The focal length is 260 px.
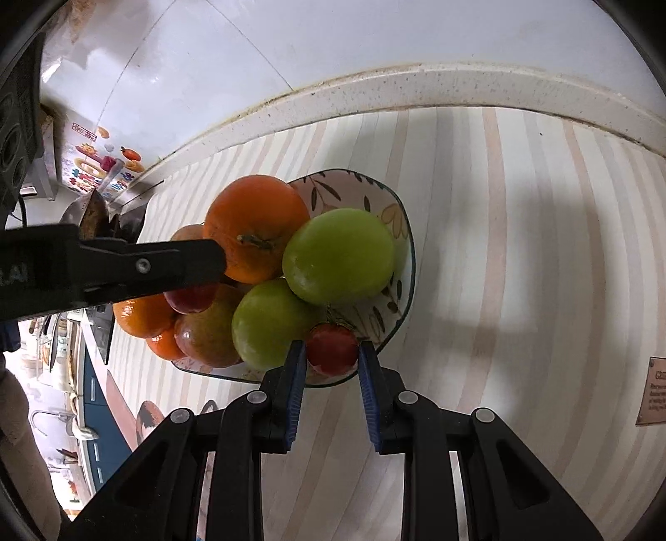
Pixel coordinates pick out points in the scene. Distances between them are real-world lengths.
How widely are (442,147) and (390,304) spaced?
5.50 inches

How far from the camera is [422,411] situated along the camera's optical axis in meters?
0.067

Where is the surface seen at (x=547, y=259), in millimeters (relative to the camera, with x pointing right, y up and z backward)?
(138, 15, -121)

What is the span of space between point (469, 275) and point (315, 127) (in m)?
0.231

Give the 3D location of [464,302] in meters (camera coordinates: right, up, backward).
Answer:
(0.081, -0.012, -0.142)

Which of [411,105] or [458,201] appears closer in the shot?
[458,201]

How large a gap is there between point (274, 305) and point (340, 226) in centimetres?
5.5

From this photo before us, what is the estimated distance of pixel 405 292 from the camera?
0.444 ft

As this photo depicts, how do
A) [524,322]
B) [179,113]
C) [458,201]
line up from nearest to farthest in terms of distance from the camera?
[524,322], [458,201], [179,113]

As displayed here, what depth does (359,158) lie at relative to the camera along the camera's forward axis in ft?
0.700

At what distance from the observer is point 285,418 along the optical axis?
69 millimetres

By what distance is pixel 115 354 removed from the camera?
38.6 centimetres

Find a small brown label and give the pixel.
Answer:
(654, 389)

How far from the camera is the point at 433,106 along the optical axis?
19.5 centimetres

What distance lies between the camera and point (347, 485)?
0.138m

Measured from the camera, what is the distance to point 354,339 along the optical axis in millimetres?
134

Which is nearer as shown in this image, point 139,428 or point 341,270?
point 341,270

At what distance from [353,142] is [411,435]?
241 millimetres
